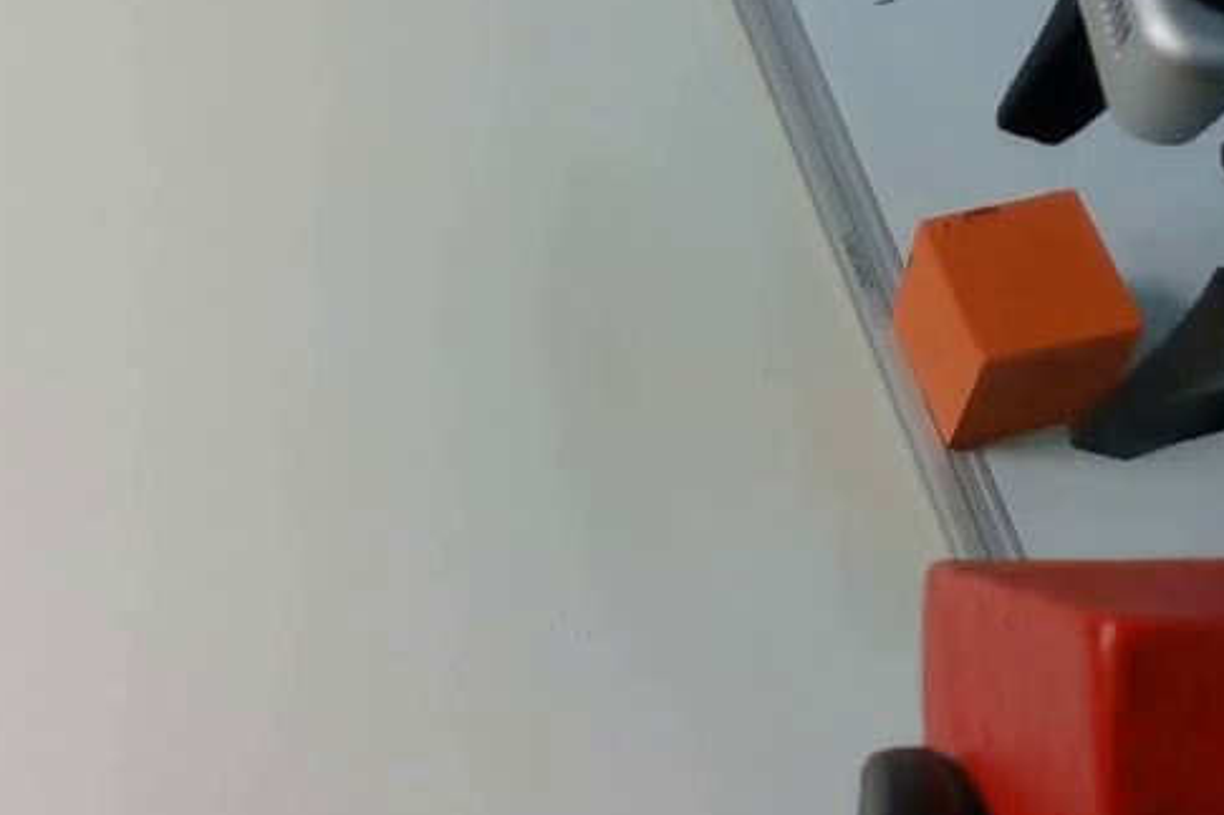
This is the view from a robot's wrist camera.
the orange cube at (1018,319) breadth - 7.0 cm.
